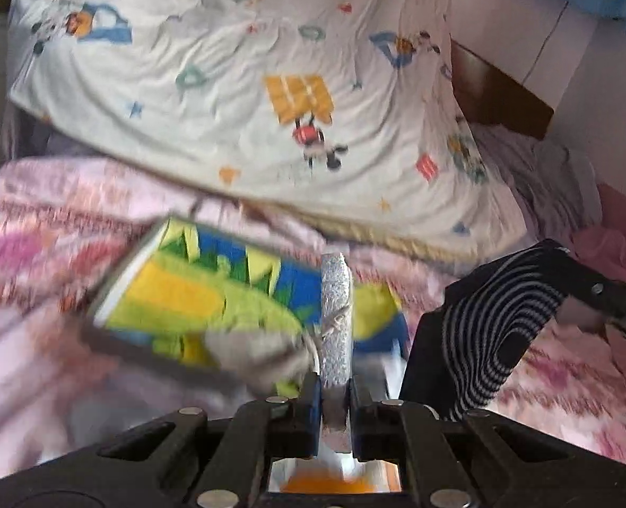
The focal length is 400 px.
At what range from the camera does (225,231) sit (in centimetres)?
57.0

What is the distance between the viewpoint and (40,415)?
0.25m

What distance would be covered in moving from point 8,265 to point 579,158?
59.63 inches

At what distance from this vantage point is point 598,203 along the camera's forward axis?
1035 millimetres

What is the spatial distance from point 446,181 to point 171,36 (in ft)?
1.79

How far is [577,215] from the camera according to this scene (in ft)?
3.36

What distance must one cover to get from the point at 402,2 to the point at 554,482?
0.98 meters

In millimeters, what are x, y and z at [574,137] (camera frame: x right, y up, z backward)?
(994, 480, -1252)

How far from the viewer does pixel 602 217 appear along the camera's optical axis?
1022mm

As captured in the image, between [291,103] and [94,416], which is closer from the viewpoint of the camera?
[94,416]

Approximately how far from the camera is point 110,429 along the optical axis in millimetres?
250

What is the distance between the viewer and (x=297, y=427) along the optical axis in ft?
0.31

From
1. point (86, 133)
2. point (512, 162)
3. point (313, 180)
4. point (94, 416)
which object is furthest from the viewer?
point (512, 162)

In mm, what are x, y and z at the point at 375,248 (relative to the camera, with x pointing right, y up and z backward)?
(108, 10, -684)

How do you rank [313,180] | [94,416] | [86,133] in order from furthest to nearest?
[313,180]
[86,133]
[94,416]

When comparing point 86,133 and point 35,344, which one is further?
point 86,133

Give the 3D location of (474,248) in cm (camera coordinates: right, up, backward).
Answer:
(29.8, 1.3, -69.7)

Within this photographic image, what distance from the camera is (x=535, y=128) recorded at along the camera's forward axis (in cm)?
136.7

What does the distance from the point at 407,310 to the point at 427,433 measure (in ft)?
1.82

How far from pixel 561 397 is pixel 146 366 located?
651 millimetres

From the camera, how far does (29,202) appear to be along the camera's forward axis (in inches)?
18.45

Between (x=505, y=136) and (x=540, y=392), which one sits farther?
(x=505, y=136)

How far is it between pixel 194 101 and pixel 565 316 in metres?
0.89
